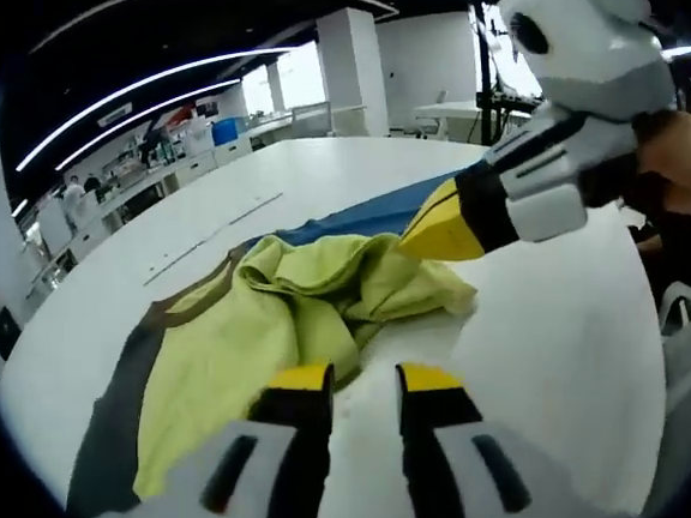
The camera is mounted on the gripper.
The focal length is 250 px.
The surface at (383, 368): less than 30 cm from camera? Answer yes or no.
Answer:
yes
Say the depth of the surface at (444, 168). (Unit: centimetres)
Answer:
42.1 cm
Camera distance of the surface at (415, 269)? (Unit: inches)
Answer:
6.3 in
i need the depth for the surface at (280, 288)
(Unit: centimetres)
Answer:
18.3 cm
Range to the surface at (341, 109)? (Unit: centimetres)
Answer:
303.0 cm
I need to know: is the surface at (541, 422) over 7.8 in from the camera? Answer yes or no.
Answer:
no
